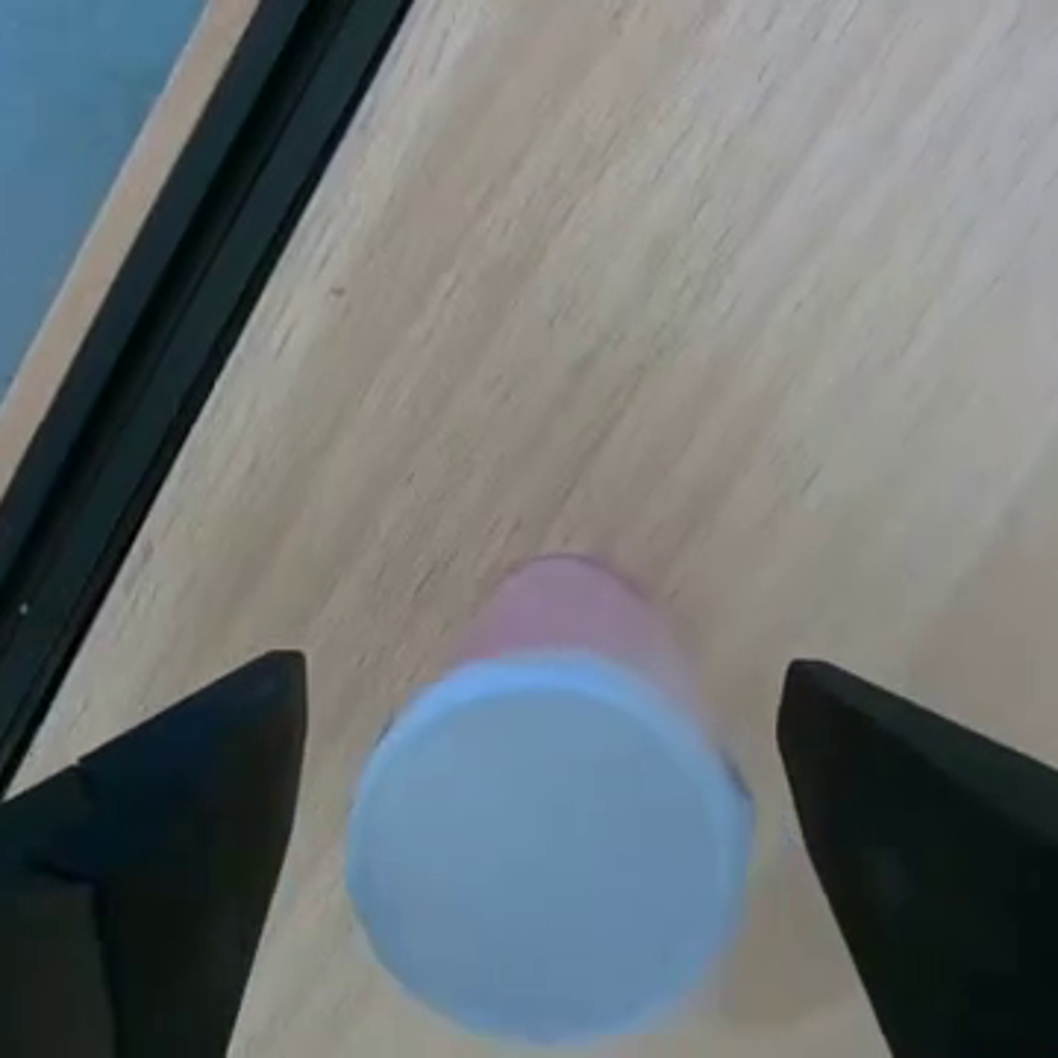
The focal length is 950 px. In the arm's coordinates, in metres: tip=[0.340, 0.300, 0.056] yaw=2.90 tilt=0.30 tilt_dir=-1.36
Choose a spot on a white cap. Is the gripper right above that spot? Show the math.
White cap: pixel (548, 839)
Going straight down, the gripper lands at: (549, 704)
Error right in the picture ≈ 0.001 m
Error up in the picture ≈ 0.002 m
Picture right, in the arm's axes = (cos(yaw), sin(yaw)) = (cos(2.90), sin(2.90)) = (-0.971, 0.239)
Picture up, in the arm's axes = (-sin(yaw), cos(yaw)) = (-0.239, -0.971)
Move = error right × picture right + error up × picture up = 0.001 × (-0.971, 0.239) + 0.002 × (-0.239, -0.971) = (-0.001, -0.002) m
Target = tip + move = (0.340, 0.300) + (-0.001, -0.002) = (0.339, 0.298) m
Distance to move = √((-0.001)² + (-0.002)²) = 0.002 m
Lined up (within 0.02 m)? 0.002 < 0.02, so yes
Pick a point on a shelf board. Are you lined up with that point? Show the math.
Shelf board: pixel (839, 351)
Going straight down, the gripper lands at: (549, 704)
Error right in the picture ≈ 0.034 m
Error up in the picture ≈ 0.040 m
Picture right, in the arm's axes = (cos(yaw), sin(yaw)) = (cos(2.90), sin(2.90)) = (-0.971, 0.239)
Picture up, in the arm's axes = (-sin(yaw), cos(yaw)) = (-0.239, -0.971)
Move = error right × picture right + error up × picture up = 0.034 × (-0.971, 0.239) + 0.040 × (-0.239, -0.971) = (-0.043, -0.031) m
Target = tip + move = (0.340, 0.300) + (-0.043, -0.031) = (0.297, 0.269) m
Distance to move = √((-0.043)² + (-0.031)²) = 0.053 m
Lined up (within 0.02 m)? 0.053 ≥ 0.02, so no
